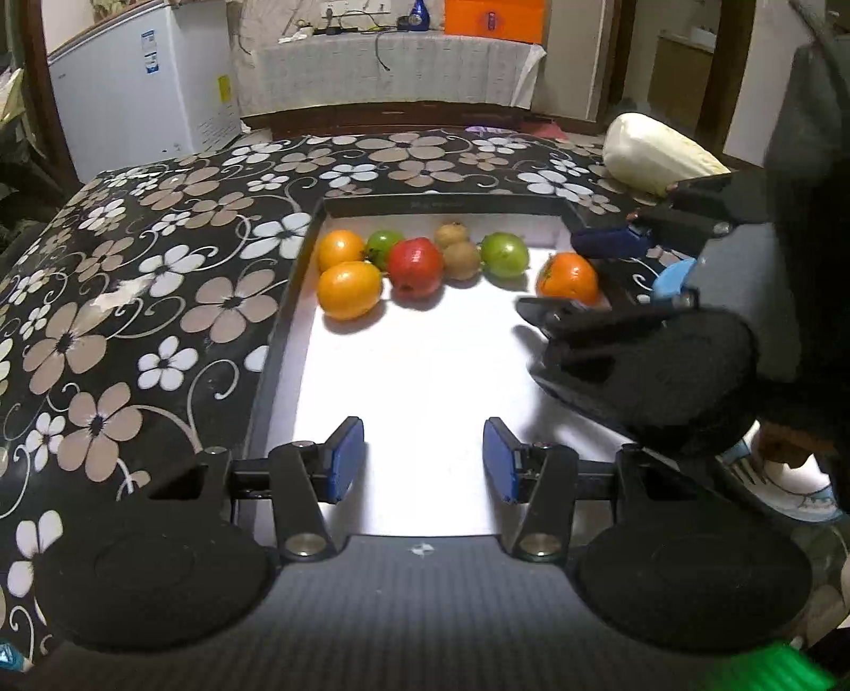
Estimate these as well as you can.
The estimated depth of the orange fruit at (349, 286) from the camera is 8.4 in.
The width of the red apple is 1.3 in.
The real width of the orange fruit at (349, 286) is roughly 1.4 in.
